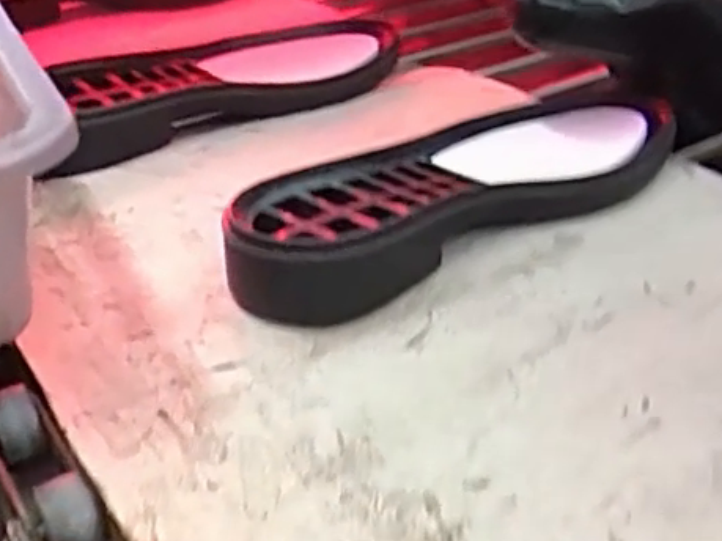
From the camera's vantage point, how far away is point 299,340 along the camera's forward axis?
369mm

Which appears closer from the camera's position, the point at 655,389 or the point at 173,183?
the point at 655,389

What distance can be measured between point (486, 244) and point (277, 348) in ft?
0.394

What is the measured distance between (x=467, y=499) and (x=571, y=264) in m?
0.153

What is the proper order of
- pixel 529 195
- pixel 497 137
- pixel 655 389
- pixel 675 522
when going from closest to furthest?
pixel 675 522
pixel 655 389
pixel 529 195
pixel 497 137

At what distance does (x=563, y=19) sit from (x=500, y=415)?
0.224m

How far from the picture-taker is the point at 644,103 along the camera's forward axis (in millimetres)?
508

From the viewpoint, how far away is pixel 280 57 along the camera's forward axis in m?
0.639

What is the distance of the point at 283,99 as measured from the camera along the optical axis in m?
0.572

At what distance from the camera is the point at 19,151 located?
26.7 cm

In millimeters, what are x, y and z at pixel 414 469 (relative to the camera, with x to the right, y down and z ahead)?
(18, 65, 302)

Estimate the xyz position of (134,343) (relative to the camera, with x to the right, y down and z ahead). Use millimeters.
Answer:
(-92, 30, 372)

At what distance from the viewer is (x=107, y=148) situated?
20.41 inches

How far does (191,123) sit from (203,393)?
0.851 feet

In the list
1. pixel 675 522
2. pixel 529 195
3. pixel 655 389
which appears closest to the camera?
pixel 675 522

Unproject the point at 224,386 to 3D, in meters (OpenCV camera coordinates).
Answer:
(-0.052, 0.044, 0.346)

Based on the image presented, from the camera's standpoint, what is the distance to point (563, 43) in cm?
46.4

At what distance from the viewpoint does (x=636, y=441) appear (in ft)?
1.021

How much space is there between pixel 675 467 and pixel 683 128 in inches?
10.79

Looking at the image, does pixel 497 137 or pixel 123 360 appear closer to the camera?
pixel 123 360

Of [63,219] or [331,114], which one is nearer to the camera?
[63,219]

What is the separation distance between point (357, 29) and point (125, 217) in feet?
0.863

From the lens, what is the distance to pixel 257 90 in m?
0.565
